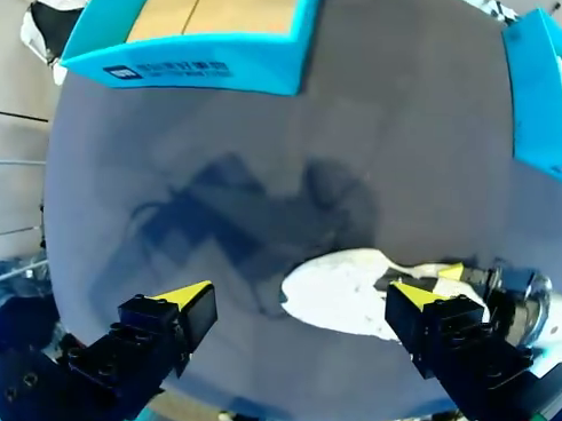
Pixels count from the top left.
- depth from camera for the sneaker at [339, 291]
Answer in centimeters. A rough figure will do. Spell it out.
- twenty-seven centimetres
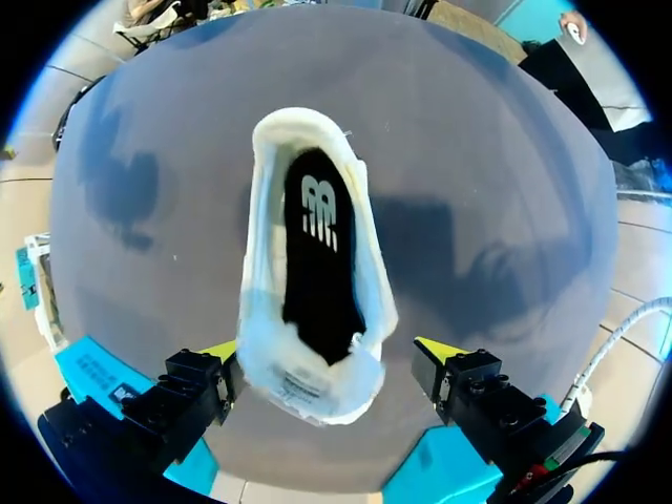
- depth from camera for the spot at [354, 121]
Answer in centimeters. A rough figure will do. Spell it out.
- twenty centimetres
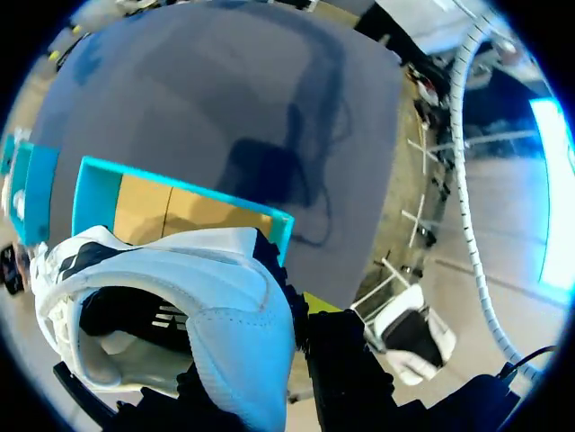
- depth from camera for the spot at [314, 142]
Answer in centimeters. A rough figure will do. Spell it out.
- thirty-seven centimetres
